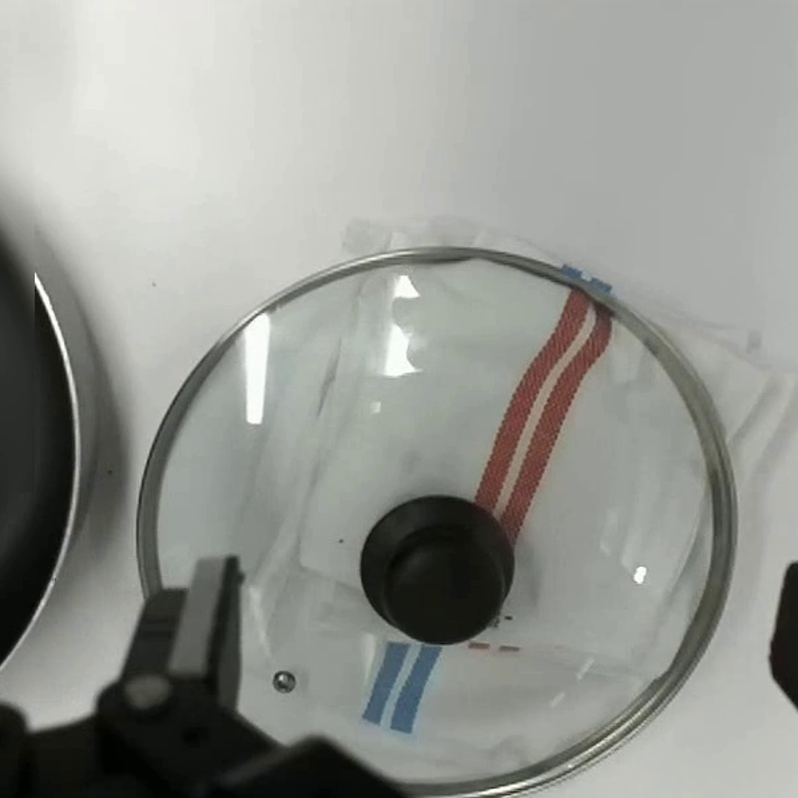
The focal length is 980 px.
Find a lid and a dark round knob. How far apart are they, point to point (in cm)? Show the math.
Lid: at (440, 443), depth ≈ 40.9 cm
Dark round knob: at (440, 552), depth ≈ 38.4 cm
Gap in the image plane ≈ 4.4 cm
Depth gap = 40.9 - 38.4 = 2.5 cm
Distance = √(gap in the image plane² + depth gap²) = √(4.4² + 2.5²) = 5.1 cm
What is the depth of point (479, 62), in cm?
40.6
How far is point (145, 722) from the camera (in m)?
0.110
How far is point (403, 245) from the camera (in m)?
0.418
